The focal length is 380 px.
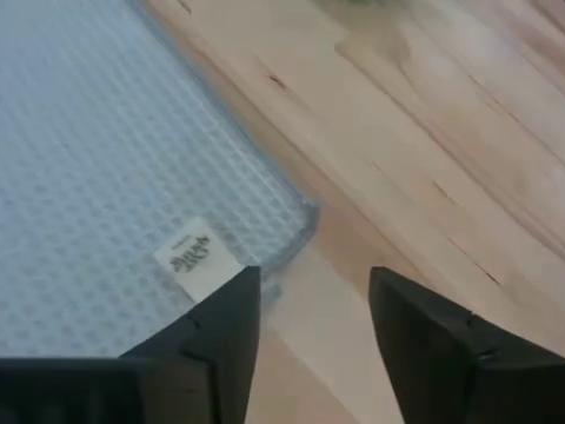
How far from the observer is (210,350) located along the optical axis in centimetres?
6.0

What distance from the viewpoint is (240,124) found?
0.704 feet

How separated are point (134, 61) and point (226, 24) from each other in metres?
0.065

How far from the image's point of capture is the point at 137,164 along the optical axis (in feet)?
0.627

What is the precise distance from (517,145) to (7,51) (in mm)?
312

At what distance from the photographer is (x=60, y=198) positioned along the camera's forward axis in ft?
0.576

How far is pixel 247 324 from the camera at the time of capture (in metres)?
0.080

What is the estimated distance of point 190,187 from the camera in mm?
193

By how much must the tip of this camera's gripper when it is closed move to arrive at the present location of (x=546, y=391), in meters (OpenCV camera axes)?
(0.021, 0.002, -0.064)

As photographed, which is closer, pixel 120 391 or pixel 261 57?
pixel 120 391

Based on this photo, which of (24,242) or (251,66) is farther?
(251,66)

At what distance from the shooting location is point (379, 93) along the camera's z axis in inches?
9.78

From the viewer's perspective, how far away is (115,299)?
6.48 inches

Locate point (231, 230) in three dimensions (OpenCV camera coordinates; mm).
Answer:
(-25, 9, 189)

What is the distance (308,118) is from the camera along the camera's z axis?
0.746 ft

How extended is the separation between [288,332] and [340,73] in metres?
0.165

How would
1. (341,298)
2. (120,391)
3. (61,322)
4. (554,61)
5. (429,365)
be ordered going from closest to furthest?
(120,391), (429,365), (61,322), (341,298), (554,61)

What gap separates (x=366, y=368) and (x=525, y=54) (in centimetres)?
27.8

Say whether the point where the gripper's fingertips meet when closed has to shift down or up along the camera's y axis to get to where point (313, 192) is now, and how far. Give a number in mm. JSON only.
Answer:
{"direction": "up", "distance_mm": 30}

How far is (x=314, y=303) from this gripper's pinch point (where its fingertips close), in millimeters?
79

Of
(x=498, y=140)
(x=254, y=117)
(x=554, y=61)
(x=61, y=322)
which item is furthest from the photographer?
(x=554, y=61)

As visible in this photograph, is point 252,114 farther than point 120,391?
Yes

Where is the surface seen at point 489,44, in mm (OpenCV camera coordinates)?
(160, -130, 296)

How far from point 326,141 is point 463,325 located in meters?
0.166

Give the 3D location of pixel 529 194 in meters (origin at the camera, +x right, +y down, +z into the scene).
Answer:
(0.158, -0.011, 0.244)

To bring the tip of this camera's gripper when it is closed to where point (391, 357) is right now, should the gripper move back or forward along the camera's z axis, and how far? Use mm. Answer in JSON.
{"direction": "back", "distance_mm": 20}

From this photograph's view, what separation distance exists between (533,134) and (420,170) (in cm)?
10.3
